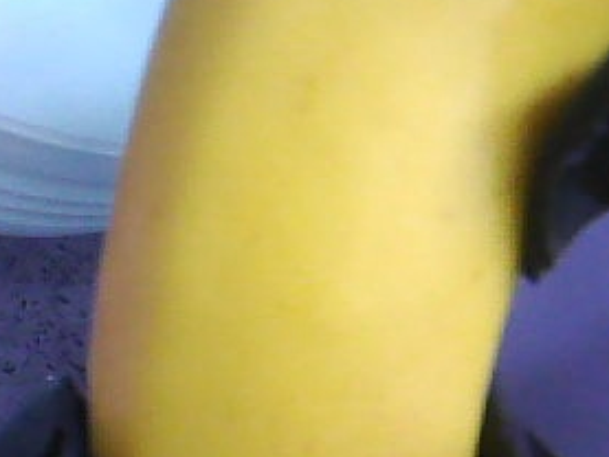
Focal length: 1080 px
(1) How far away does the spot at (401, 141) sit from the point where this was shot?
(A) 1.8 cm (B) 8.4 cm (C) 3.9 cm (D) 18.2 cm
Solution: B
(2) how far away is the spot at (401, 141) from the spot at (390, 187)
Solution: 0.4 cm.
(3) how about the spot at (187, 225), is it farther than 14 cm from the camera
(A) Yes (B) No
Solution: B
